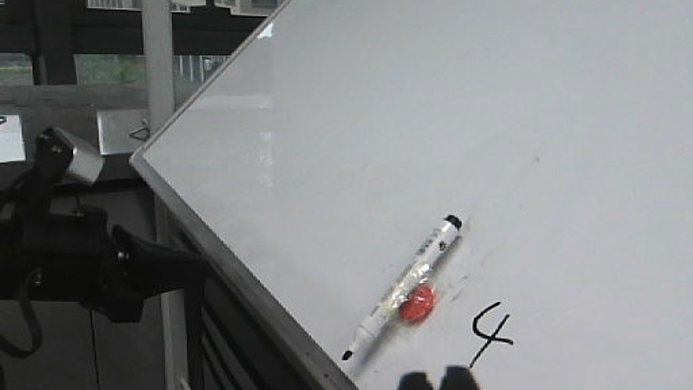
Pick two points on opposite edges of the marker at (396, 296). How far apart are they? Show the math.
True size ≈ 13.1 cm
Opposite edges: (347, 360), (457, 218)
Size in pixels = √((457 − 347)² + (360 − 218)²) = 180 px
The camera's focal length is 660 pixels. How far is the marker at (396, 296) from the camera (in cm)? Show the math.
Depth = focal length × true size / size in pixels = 660 × 13.1 / 180 = 48.0 cm
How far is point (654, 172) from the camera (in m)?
0.429
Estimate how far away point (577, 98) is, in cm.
51.2
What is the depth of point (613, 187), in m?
0.441
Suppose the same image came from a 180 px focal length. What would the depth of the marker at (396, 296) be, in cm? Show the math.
Depth = focal length × true size / size in pixels = 180 × 13.1 / 180 = 13.1 cm
